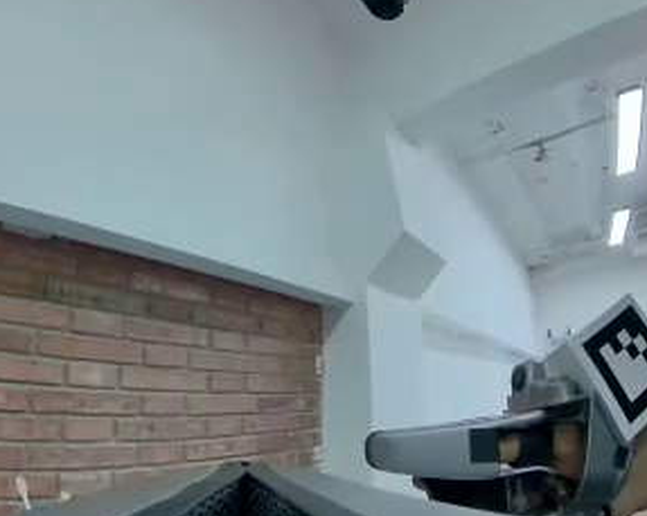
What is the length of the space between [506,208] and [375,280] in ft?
11.225

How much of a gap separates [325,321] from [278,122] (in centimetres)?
70.7

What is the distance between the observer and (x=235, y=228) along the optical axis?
2.773 feet

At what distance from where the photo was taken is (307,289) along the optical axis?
102.4 cm

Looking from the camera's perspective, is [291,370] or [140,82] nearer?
[140,82]

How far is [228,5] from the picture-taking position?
44.98 inches

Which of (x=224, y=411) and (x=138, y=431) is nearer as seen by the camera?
(x=138, y=431)

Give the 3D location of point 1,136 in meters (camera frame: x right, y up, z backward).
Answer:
(-0.575, 0.251, -0.445)

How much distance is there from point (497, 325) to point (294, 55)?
255.9cm

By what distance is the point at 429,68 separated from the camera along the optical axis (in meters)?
1.357

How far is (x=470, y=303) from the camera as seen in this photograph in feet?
7.597

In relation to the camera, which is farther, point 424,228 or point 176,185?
point 424,228

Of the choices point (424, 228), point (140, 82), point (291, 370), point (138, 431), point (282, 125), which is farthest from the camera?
point (424, 228)

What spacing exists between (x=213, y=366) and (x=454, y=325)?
1.656 m

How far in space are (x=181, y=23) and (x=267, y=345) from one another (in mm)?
1049

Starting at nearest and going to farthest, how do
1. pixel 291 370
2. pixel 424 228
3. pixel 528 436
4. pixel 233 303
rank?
pixel 528 436
pixel 233 303
pixel 291 370
pixel 424 228

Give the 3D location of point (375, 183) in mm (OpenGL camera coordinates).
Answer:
(183, 259, -1214)

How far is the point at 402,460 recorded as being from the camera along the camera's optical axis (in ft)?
0.596

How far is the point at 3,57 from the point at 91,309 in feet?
1.945

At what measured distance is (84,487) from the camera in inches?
19.26

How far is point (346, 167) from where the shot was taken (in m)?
1.303

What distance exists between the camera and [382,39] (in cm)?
155.2

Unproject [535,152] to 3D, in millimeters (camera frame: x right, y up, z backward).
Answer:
(1880, 941, -2891)
